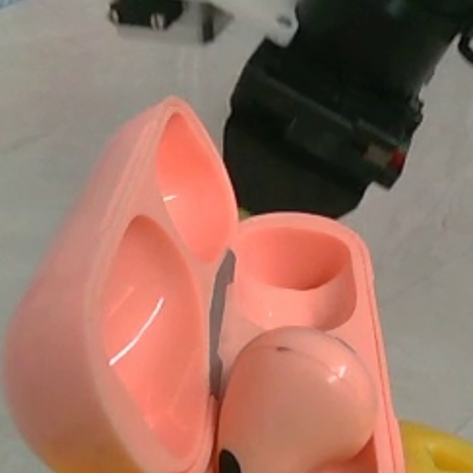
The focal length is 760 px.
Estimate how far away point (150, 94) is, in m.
0.593
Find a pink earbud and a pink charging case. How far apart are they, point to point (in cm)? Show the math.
Pink earbud: at (299, 408), depth ≈ 6.8 cm
Pink charging case: at (144, 324), depth ≈ 7.4 cm
Offset in the image plane ≈ 1.6 cm
Depth offset = 7.4 - 6.8 = 0.6 cm
Straight-line distance = √(offset in the image plane² + depth offset²) = √(1.6² + 0.6²) = 1.7 cm
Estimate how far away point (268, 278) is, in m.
0.110
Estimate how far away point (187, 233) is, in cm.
9.8
